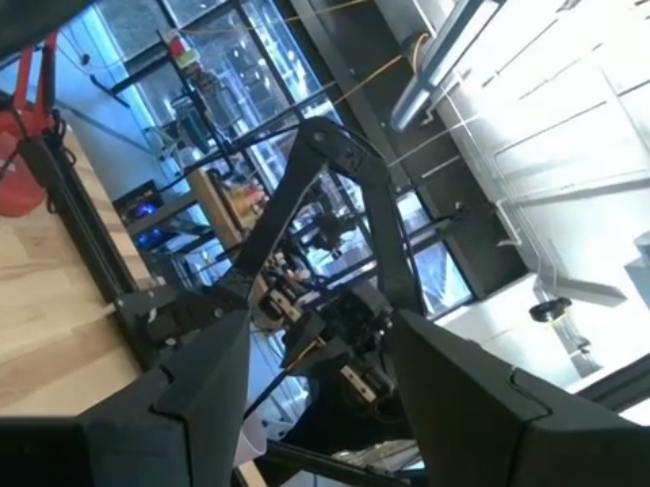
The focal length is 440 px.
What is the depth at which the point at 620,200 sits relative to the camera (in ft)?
11.016

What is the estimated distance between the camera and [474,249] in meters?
4.737

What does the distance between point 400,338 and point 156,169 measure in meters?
4.597

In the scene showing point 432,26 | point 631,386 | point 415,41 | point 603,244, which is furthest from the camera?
point 415,41

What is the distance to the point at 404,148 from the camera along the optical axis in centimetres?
469.7

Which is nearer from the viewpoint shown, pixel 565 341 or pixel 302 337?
pixel 302 337

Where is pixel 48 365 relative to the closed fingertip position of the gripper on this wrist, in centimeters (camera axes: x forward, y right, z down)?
(29.5, -27.2, 10.0)

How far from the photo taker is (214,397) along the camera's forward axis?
0.225 feet

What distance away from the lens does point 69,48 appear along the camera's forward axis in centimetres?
370.1

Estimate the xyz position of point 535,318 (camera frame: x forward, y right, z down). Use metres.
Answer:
(4.476, 2.066, 0.742)

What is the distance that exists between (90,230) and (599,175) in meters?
3.754

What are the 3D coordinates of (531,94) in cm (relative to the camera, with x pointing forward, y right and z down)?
(369.1, 166.7, -121.4)

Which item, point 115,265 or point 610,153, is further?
point 610,153

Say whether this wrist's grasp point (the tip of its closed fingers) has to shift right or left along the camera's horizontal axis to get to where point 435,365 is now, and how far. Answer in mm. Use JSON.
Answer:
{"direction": "right", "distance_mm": 20}

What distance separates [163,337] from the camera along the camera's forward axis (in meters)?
0.577

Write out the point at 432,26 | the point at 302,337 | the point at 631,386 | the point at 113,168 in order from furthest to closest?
the point at 432,26 → the point at 113,168 → the point at 631,386 → the point at 302,337

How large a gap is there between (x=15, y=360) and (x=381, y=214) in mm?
438

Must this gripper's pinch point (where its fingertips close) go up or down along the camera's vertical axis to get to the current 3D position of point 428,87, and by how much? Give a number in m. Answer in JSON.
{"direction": "up", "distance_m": 1.198}

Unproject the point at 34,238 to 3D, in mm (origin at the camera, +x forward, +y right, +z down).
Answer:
(488, -343, -6)

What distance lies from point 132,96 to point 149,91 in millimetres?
188

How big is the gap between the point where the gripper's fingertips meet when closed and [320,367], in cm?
39.4

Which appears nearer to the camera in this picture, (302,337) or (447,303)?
(302,337)

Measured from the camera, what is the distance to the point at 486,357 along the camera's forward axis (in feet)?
0.269

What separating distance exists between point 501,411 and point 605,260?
14.276 ft

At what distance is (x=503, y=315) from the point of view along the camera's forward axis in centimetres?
453.0

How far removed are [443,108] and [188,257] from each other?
10.533 ft

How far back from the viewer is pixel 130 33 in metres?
4.292
